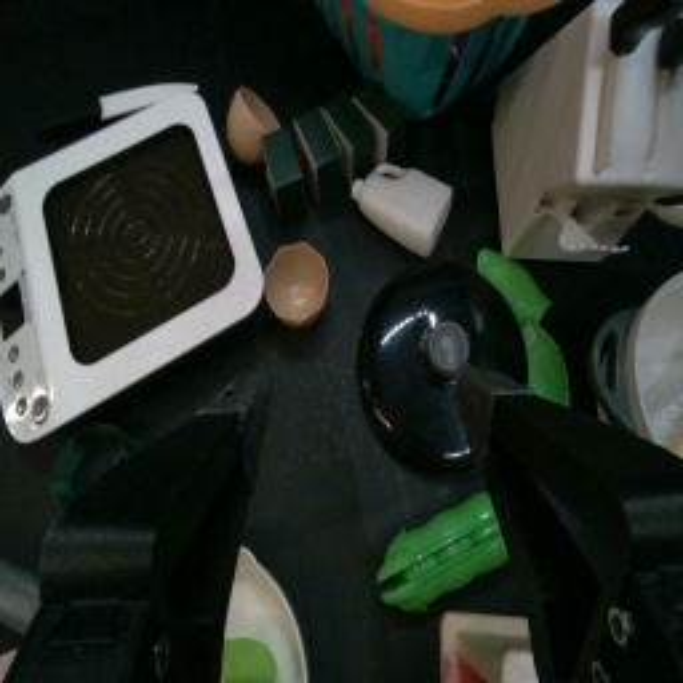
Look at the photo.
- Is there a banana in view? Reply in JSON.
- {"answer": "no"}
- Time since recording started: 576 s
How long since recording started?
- It has been 576 s since recording started.
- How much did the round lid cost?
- I can't tell the lid's price from the photo.
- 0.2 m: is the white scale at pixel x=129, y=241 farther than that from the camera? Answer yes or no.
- Yes
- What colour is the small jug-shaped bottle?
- The small jug-shaped bottle is white.
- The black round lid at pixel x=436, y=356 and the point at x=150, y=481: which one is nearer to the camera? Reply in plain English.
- That's the point at x=150, y=481.
